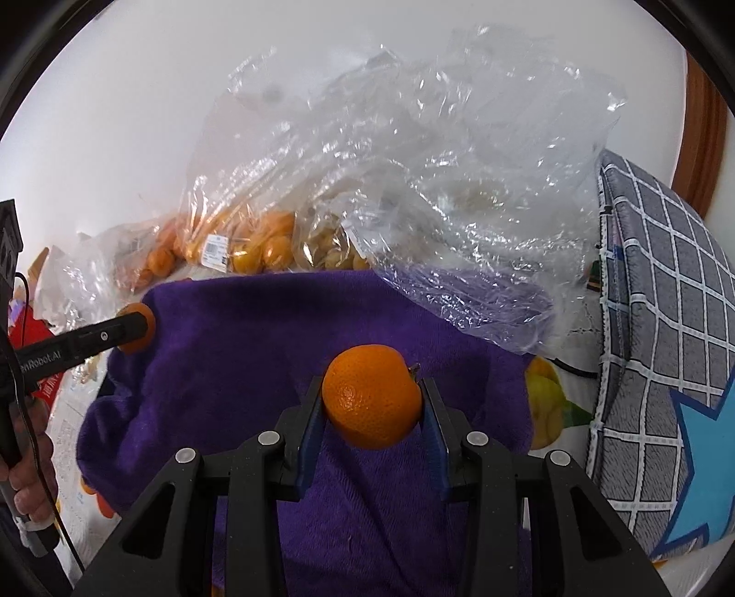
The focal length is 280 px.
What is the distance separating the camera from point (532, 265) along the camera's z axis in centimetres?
15.3

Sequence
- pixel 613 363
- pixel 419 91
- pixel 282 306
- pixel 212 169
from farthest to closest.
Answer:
pixel 212 169
pixel 282 306
pixel 419 91
pixel 613 363

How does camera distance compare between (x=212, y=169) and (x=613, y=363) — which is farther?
(x=212, y=169)

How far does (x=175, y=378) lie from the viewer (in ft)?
0.643

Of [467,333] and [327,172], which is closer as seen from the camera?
[467,333]

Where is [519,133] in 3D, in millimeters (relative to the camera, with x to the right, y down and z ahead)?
(77, -95, 112)

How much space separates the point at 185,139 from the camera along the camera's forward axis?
27.0 cm

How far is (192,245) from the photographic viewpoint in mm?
291

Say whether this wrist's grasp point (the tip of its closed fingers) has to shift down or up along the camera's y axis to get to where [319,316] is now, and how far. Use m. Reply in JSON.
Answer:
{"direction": "up", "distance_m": 0.034}

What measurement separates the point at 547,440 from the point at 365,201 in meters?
0.204

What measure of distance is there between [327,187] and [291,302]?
4.30 inches

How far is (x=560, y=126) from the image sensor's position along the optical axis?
0.310ft

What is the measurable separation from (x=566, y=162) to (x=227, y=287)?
0.836 ft

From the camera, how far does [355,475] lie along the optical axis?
136 mm

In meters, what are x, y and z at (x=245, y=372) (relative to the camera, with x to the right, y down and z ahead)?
(-0.094, 0.044, 0.192)

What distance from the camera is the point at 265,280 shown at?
0.205m

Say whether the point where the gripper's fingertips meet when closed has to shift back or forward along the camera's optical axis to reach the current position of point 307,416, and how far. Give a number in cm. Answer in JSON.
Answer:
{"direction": "back", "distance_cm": 4.0}

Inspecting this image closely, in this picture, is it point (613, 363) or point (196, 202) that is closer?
point (613, 363)

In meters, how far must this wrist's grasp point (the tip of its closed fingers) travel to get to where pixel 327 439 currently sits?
0.050

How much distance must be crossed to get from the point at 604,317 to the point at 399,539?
7.21 inches

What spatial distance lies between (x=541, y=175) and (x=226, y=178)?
1.002ft

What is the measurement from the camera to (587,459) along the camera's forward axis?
0.106 meters

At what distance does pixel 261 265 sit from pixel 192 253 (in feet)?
0.402

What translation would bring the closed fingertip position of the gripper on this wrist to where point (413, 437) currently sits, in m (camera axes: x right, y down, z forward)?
(0.021, 0.033, 0.016)

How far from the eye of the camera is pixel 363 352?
0.111 metres

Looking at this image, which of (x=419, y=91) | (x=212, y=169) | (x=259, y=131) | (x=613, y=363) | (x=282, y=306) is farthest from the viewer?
(x=212, y=169)

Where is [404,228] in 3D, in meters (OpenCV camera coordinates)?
(0.022, -0.059, 0.189)
